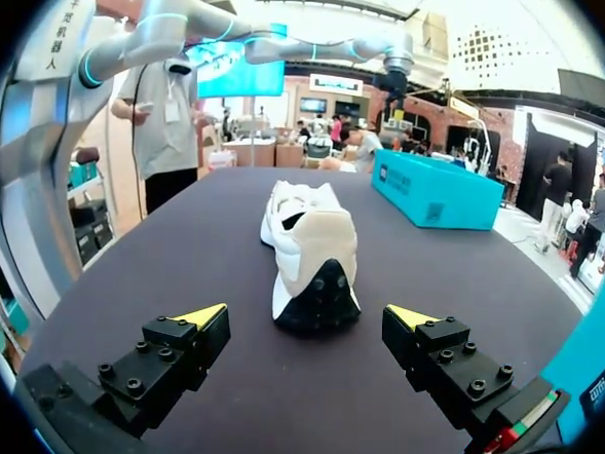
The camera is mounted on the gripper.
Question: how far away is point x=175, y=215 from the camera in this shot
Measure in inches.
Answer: Estimated at 17.5 inches.

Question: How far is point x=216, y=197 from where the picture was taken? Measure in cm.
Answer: Estimated at 55.8 centimeters.

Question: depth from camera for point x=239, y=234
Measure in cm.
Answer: I'd say 37.9 centimeters.

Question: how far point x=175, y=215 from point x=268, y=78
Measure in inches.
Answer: Roughly 51.2 inches in a straight line.

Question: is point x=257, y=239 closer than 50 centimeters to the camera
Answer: Yes.

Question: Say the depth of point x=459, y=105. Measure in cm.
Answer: 405.6 centimeters, roughly.

